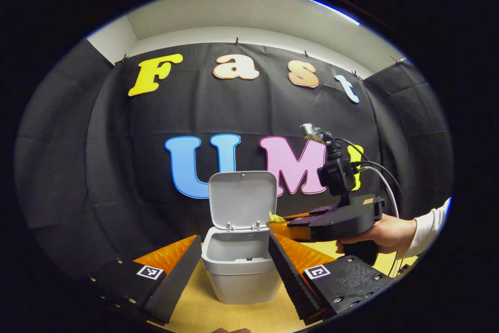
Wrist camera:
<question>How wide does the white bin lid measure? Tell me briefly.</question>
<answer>Maybe 7.8 in.</answer>
